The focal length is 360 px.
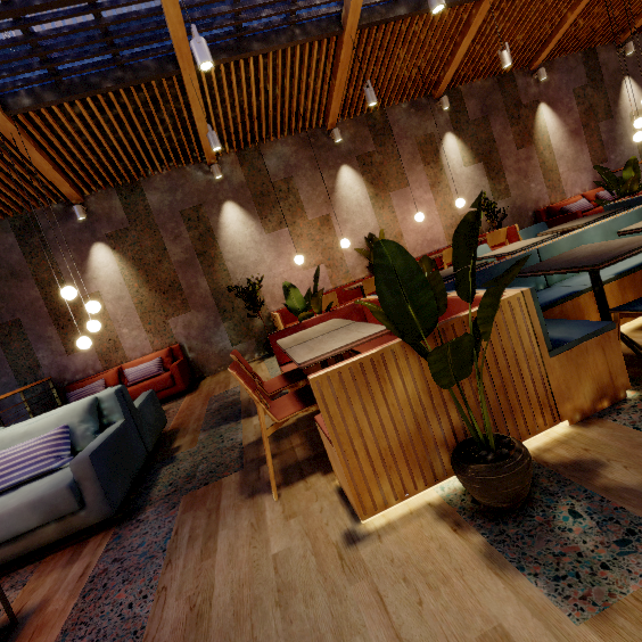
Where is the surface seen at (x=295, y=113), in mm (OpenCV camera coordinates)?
(-539, -4291, 7458)

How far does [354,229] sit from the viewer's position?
817 centimetres

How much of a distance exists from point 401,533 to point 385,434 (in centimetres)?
44

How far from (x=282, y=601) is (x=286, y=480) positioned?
3.10ft

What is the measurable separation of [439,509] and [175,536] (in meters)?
1.63

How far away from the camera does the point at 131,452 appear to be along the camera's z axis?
10.6ft

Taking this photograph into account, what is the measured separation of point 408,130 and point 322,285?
4.06 metres

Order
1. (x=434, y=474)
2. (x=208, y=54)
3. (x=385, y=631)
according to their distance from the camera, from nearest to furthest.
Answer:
(x=385, y=631) < (x=434, y=474) < (x=208, y=54)

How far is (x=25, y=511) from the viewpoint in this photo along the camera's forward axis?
243cm

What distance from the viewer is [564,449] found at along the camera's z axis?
6.21 ft

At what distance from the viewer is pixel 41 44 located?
4564 millimetres

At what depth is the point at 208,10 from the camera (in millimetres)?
4920

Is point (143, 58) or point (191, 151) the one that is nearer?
point (143, 58)

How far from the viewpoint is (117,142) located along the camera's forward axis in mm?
6320

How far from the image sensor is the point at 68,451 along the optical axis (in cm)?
299

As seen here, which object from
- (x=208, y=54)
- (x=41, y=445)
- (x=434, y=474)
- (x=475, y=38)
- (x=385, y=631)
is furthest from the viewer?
(x=475, y=38)

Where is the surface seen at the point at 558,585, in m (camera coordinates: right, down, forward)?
(0.79, 0.88, 1.26)

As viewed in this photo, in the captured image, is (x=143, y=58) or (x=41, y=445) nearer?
(x=41, y=445)

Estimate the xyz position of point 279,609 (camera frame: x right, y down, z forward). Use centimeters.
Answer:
(-17, 120, 152)

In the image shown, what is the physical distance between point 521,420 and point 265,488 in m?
1.64

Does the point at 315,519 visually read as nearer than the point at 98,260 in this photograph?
Yes

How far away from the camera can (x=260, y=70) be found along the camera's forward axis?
5955 mm

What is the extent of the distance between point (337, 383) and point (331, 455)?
551 mm
